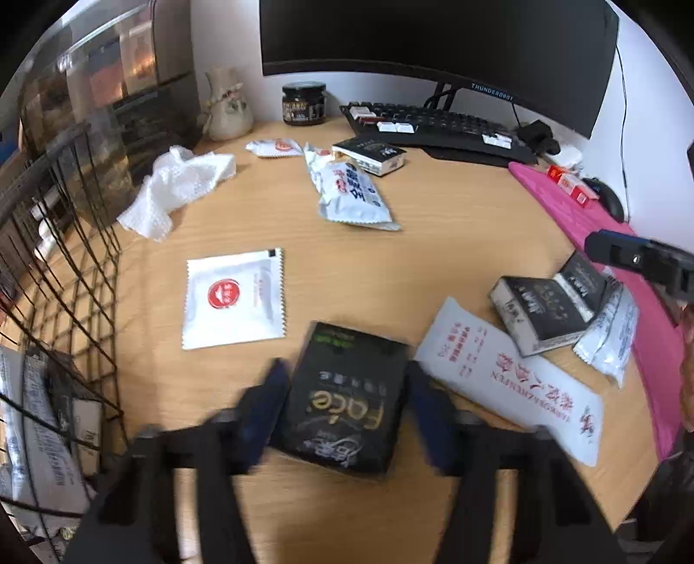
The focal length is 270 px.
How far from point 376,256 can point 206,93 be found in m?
0.387

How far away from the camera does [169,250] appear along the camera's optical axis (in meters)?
0.173

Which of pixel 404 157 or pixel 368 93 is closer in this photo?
pixel 404 157

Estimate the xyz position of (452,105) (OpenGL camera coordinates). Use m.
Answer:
(0.190, 0.334, -0.351)

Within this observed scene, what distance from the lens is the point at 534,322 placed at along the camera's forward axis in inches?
4.46

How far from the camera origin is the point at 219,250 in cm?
17.4

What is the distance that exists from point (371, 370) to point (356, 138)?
25.1 cm

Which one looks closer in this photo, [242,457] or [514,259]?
[242,457]

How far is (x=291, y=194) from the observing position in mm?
216

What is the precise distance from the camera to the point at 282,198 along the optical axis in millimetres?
213

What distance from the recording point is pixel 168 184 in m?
0.189

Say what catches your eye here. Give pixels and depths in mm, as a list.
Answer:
- wooden desk (456,243): 188 mm

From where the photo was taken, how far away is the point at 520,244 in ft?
0.642

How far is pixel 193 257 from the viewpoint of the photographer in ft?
0.557

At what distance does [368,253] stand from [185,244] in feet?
0.457

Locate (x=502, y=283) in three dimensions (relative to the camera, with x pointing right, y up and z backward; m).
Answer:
(0.093, 0.007, -0.136)

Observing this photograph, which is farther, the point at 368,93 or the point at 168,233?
the point at 368,93

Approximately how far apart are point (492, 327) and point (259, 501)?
0.148 m
